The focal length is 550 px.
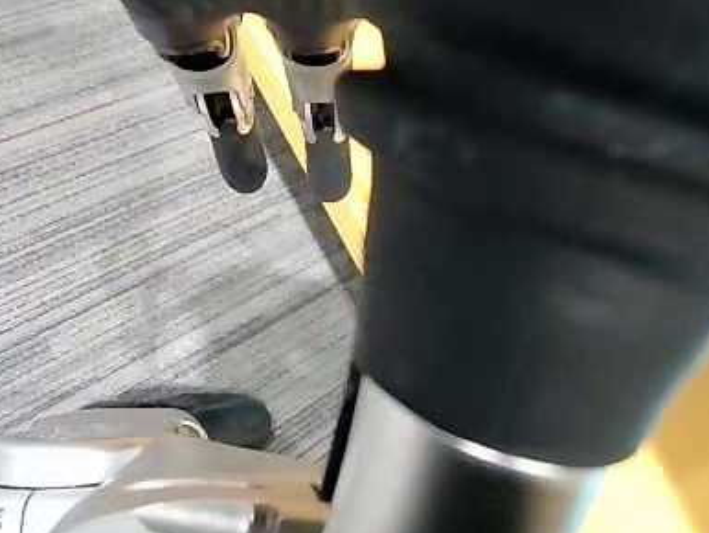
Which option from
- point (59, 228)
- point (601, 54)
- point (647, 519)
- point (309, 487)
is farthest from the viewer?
point (59, 228)

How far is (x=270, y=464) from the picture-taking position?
144 millimetres

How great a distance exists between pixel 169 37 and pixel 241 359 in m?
0.458

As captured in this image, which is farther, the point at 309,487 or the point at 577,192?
the point at 309,487

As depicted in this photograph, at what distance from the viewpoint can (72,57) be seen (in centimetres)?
56.0

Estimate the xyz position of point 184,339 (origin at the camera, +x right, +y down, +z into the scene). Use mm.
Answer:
(-160, 70, 532)

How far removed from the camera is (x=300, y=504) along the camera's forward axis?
0.103m

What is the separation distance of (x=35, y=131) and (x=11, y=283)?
5.73 inches

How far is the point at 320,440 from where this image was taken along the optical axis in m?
0.549

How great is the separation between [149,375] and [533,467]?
51.4 centimetres

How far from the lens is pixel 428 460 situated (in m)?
0.055

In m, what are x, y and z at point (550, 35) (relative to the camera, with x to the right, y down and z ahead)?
(0.016, -0.019, 0.044)

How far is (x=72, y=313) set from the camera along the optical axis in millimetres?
512

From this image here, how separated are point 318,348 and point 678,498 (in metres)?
0.346

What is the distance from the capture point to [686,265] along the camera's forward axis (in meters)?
0.048

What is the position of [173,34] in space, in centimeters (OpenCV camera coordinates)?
(-3.4, -4.4, 10.8)

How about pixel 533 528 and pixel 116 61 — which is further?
pixel 116 61

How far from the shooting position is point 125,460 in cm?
29.2

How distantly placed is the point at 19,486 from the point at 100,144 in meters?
0.364

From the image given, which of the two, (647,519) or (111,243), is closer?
(647,519)

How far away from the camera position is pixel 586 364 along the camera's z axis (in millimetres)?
50

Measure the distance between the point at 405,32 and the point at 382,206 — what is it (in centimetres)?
1.6

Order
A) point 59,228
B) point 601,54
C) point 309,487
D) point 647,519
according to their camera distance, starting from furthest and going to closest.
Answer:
point 59,228 → point 647,519 → point 309,487 → point 601,54
